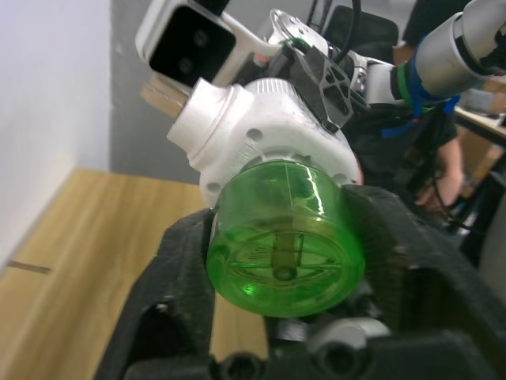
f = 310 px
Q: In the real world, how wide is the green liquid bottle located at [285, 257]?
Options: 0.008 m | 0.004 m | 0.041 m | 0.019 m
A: 0.041 m
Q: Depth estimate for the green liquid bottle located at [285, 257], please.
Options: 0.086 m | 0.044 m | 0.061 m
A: 0.086 m
